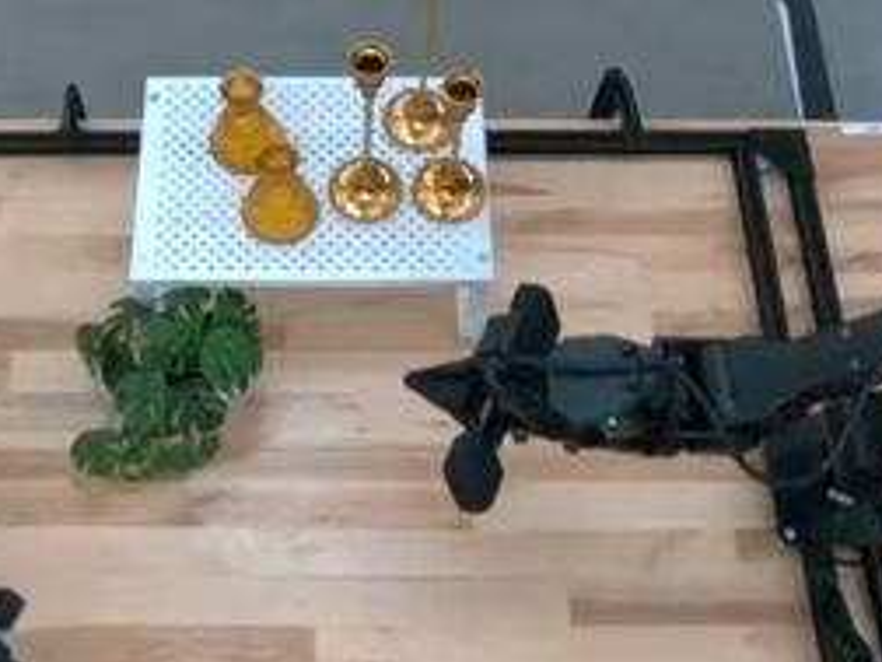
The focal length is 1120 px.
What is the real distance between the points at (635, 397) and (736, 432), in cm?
9.5
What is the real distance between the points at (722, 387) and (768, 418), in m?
0.037
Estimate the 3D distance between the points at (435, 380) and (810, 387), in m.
0.278
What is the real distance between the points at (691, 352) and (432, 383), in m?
0.202
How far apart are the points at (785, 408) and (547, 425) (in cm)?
16.6
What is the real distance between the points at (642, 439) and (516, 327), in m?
0.120
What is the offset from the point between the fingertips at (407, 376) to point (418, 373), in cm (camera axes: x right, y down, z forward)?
0.8, -0.4, -0.9
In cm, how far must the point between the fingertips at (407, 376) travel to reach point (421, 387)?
1.8
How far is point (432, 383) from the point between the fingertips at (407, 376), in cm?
3.1
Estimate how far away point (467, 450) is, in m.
0.816
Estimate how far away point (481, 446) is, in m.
0.818
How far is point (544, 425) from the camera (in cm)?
83.6
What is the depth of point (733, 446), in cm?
77.4
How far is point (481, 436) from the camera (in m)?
0.821
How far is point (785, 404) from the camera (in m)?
0.754
